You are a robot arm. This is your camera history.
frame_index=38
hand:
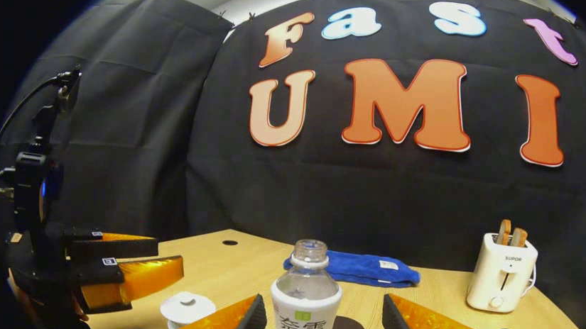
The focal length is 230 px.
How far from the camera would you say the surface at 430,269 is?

407mm

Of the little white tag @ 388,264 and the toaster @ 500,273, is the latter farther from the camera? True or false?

false

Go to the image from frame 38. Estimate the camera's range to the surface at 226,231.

728mm

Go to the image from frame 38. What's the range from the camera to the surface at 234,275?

393mm

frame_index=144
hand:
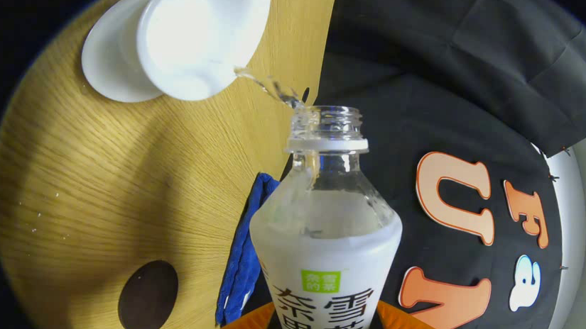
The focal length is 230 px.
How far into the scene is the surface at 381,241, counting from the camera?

61mm

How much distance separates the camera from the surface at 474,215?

454mm

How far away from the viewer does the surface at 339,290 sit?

62mm

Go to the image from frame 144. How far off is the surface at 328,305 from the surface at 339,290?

10mm

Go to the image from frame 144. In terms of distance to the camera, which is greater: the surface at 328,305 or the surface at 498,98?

the surface at 498,98

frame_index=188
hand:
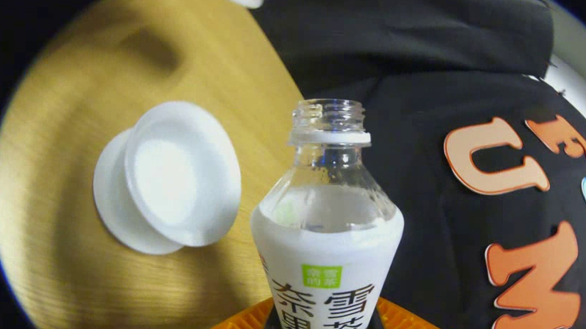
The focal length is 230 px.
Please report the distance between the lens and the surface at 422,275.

343mm

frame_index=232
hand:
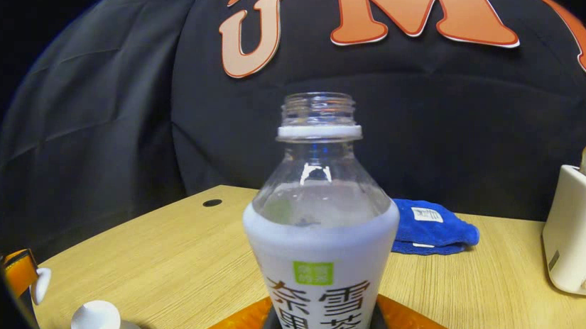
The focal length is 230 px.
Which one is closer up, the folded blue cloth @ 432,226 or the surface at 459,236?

the surface at 459,236

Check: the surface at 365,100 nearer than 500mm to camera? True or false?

true

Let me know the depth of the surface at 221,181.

669mm

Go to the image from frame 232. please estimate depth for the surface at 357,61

325mm

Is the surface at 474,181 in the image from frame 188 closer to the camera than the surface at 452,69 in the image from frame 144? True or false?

true

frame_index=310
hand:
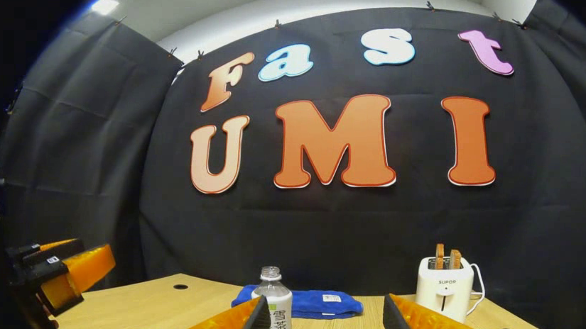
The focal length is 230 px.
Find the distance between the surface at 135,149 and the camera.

918mm

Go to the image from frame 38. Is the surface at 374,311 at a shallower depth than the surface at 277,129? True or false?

true

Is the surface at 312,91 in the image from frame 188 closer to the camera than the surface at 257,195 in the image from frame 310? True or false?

false

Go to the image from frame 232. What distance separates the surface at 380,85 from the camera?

315mm

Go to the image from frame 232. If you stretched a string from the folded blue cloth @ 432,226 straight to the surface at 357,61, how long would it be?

304mm

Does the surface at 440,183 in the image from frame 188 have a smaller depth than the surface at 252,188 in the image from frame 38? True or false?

true

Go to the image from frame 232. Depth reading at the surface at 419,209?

291mm

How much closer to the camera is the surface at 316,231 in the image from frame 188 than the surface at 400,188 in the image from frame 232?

278mm

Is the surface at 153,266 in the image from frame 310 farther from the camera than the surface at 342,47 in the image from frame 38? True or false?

true

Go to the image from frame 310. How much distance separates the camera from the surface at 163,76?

1218mm

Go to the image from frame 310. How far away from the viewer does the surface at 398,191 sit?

459mm

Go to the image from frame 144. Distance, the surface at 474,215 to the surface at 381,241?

613mm

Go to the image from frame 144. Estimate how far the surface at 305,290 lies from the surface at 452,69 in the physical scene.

916mm

